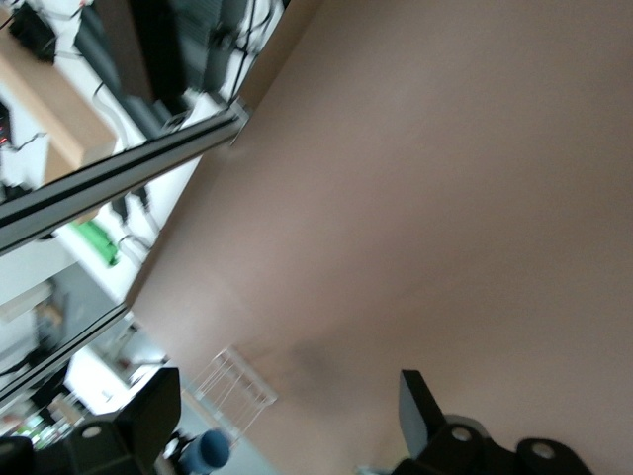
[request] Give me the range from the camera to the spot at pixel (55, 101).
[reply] 89.4 centimetres
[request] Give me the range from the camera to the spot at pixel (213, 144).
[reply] 63.3 centimetres
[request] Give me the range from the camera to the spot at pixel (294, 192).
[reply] 70.8 centimetres
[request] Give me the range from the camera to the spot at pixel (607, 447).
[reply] 62.3 centimetres
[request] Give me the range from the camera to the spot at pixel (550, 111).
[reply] 42.7 centimetres
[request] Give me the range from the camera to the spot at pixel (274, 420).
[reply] 132.5 centimetres
